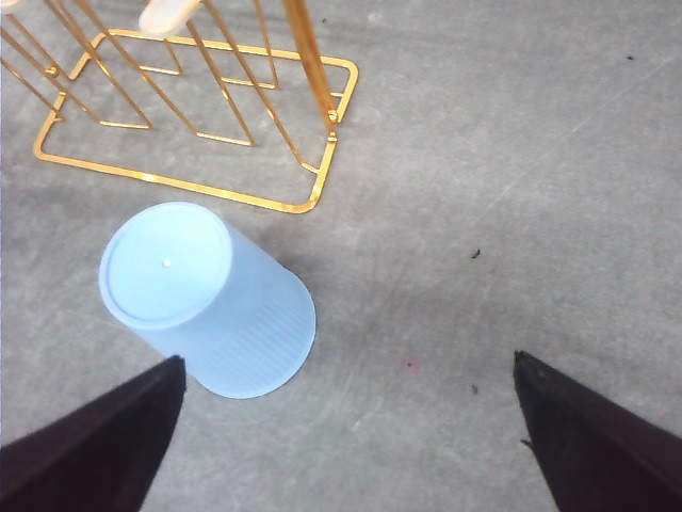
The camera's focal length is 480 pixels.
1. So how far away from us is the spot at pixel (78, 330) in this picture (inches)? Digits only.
12.2
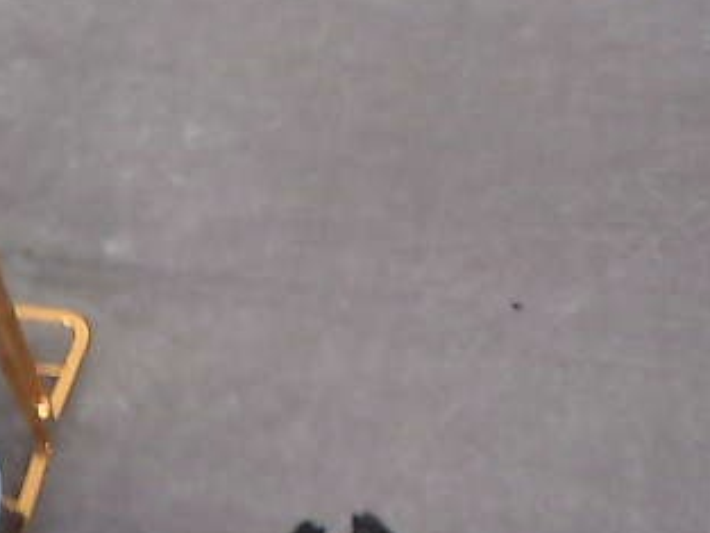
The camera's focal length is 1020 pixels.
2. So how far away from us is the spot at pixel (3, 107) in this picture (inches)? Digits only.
21.4
